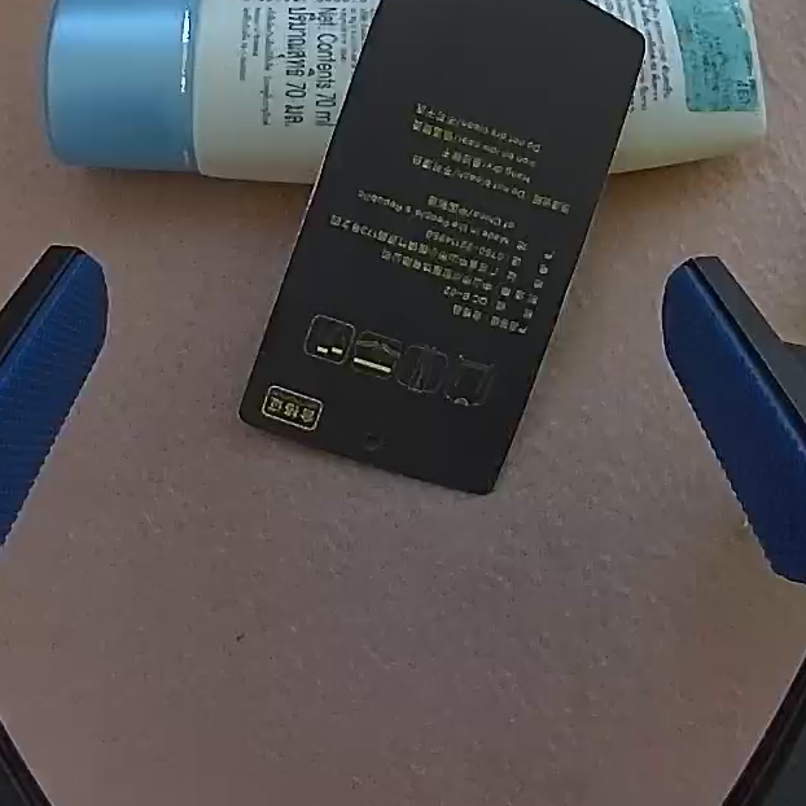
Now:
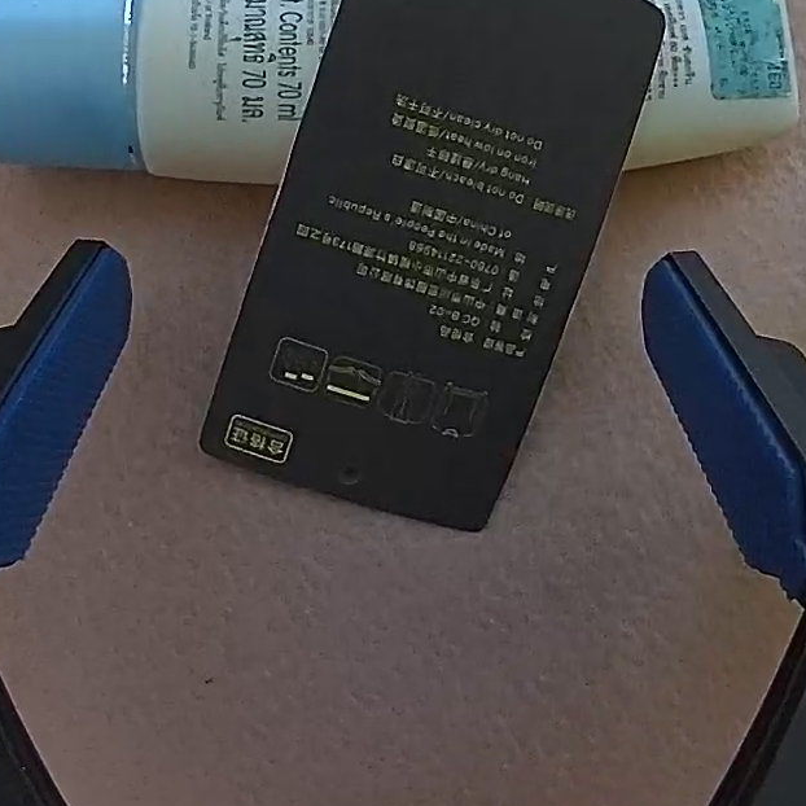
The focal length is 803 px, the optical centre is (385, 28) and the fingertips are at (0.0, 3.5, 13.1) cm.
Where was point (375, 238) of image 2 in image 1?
[398, 227]
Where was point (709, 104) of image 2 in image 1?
[685, 116]
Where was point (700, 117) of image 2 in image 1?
[677, 127]
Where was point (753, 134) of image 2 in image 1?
[726, 143]
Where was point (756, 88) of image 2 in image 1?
[726, 103]
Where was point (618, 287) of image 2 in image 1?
[607, 275]
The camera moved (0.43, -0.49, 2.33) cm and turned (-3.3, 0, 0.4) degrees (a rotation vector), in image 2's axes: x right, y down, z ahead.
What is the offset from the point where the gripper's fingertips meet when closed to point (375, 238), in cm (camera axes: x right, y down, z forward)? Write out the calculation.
Match in image 1: (398, 227)
Lens distortion: small
Corrected for the turn = (398, 227) rotated by (3.3, 0, -0.4) degrees = (399, 178)
Parallax in y = 178 - 238 = -60 px
Pixels from centre = 178 - 28 = 150 px
Depth = (focal length · move down - pixels from centre · move ahead) / parallax = (803 · (-0.49) - 150 · 2.33) / (-60) = (-393.47 - 349.5) / (-60) = -742.97 / (-60) = 12.4 cm
Right of the camera = (x - centre x) · depth / focal length = (375 - 385) · 12.4 / 803 = -0.2 cm
Down from the camera = (y - centre y) · depth / focal length = (238 - 28) · 12.4 / 803 = 3.2 cm
From the fingertips = (right, down, depth) - fingertips = (-0.2, 3.2, 12.4) - (0.0, 3.5, 13.1) = (-0.2, -0.3, -0.7) cm
Between the fingers? yes
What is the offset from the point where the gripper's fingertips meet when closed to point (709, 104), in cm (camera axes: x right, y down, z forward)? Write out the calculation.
Match in image 1: (685, 116)
Lens distortion: large, but it has little effect on this depth
Corrected for the turn = (685, 116) rotated by (3.3, 0, -0.4) degrees = (684, 67)
Parallax in y = 67 - 104 = -37 px
Pixels from centre = 67 - 28 = 39 px
Depth = (focal length · move down - pixels from centre · move ahead) / parallax = (803 · (-0.49) - 39 · 2.33) / (-37) = (-393.47 - 90.87) / (-37) = -484.34 / (-37) = 13.1 cm
Right of the camera ≈ 5.6 cm
Down from the camera ≈ 1.3 cm
From the fingertips = (right, down, depth) - fingertips = (5.6, 1.3, 13.1) - (0.0, 3.5, 13.1) = (5.6, -2.2, 0.0) cm
Between the fingers? no
